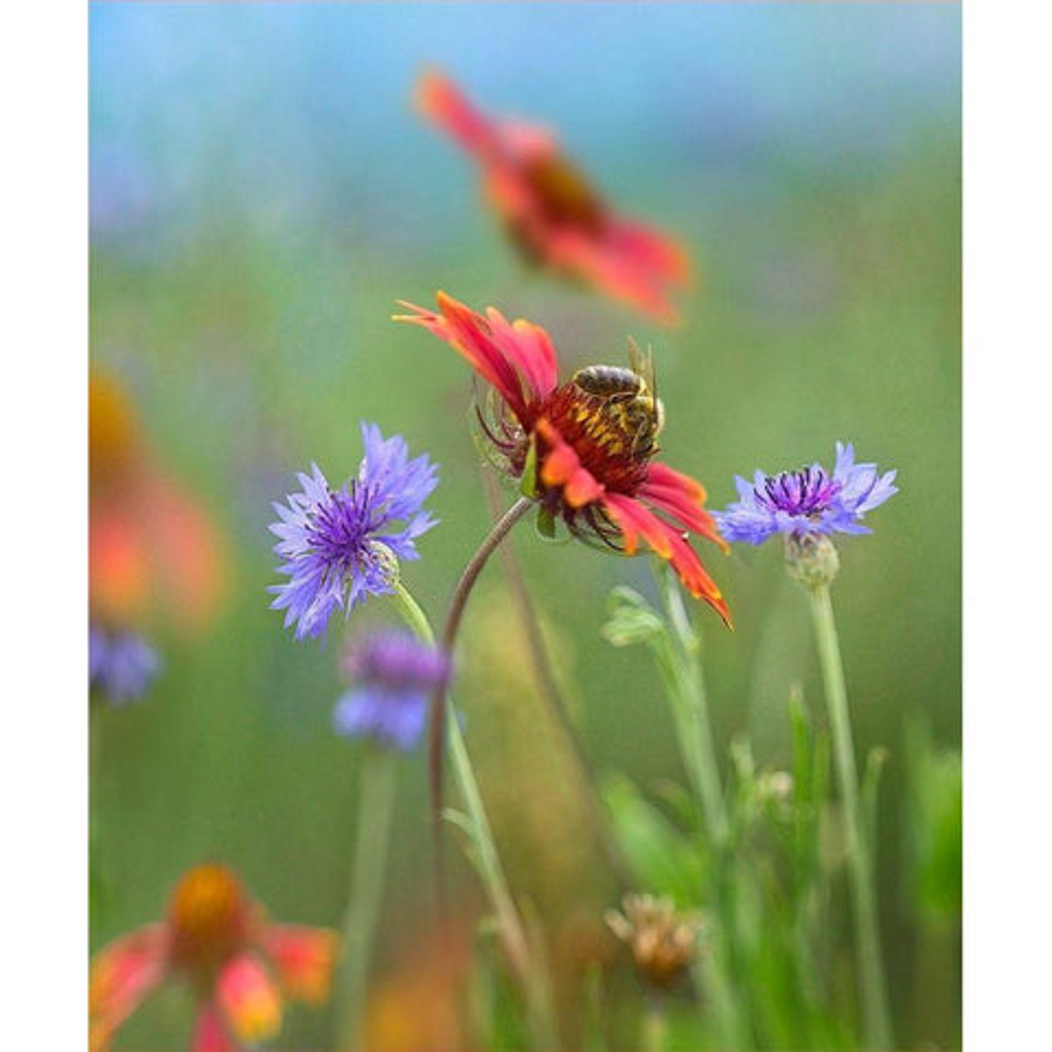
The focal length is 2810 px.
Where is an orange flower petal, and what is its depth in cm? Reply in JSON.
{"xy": [470, 345], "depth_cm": 43.1}
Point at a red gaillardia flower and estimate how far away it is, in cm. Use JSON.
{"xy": [581, 441], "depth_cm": 42.3}
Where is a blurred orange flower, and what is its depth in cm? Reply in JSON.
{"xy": [557, 207], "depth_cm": 46.4}
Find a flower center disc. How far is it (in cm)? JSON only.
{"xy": [608, 432], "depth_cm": 42.5}
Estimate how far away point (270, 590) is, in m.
0.452
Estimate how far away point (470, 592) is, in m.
0.443
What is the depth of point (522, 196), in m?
0.460
